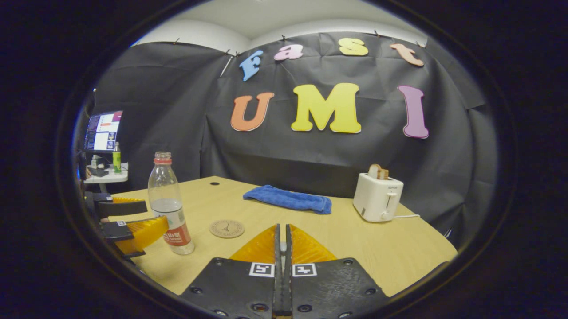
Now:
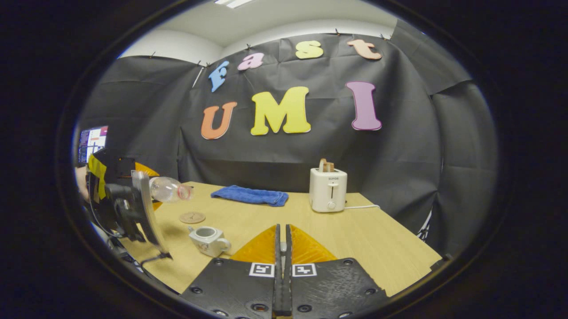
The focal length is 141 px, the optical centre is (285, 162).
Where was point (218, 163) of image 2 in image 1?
[250, 158]
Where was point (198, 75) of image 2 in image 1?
[227, 63]
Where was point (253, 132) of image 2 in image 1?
[294, 127]
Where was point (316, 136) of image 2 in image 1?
[366, 139]
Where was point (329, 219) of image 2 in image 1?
[377, 229]
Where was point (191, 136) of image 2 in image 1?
[218, 126]
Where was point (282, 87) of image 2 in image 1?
[327, 81]
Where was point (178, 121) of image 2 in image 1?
[203, 110]
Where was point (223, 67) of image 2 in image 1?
[257, 56]
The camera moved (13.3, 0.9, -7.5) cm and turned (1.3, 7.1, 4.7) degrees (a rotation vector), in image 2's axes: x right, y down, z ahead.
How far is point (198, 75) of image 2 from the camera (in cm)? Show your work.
Match in image 1: (227, 63)
Lens distortion: too large to triangulate
Depth ~ 96.7 cm
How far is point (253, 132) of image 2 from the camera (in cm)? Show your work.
Match in image 1: (294, 127)
Lens distortion: too large to triangulate
Depth ~ 79.4 cm
